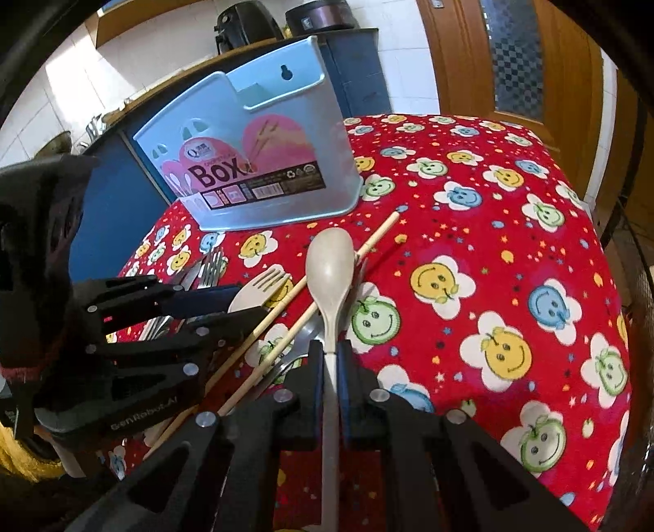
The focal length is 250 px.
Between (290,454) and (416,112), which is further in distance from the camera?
(416,112)

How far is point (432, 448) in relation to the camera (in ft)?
0.204

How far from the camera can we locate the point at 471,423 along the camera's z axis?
0.201ft

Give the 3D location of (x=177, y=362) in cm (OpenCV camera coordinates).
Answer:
(-7.0, 3.6, 9.8)

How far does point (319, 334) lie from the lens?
0.456 ft

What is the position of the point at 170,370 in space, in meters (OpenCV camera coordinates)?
(-0.067, 0.036, 0.087)

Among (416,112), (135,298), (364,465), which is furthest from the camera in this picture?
(416,112)

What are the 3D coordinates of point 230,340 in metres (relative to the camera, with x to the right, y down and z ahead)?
(-0.055, 0.031, 0.131)

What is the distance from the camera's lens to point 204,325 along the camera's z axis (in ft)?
0.401

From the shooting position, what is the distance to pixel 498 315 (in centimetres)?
11.1

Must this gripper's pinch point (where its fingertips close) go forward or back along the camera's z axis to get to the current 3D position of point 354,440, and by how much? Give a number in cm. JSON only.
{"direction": "back", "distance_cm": 6.2}

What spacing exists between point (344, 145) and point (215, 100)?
0.349ft

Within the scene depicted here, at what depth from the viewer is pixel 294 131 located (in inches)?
5.66

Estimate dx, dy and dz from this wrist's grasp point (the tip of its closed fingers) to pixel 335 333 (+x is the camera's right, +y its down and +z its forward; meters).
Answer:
(0.003, -0.013, -0.012)

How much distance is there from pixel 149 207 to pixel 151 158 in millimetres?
472

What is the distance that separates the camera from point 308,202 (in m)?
0.195

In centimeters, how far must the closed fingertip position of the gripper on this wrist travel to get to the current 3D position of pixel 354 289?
4.2

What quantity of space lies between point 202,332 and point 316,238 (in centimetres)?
8.4

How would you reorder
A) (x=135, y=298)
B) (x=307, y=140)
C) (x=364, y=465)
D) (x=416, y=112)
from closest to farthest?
(x=364, y=465) < (x=135, y=298) < (x=307, y=140) < (x=416, y=112)

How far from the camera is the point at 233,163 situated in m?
0.168

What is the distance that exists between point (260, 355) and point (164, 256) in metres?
0.221

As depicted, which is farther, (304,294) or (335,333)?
(304,294)

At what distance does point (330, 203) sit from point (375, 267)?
2.79 inches

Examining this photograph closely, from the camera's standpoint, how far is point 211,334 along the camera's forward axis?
12.0 cm

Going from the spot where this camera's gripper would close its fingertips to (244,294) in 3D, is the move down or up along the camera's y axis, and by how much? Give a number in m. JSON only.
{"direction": "up", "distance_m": 0.030}

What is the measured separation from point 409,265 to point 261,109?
140mm

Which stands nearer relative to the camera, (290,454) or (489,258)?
(290,454)
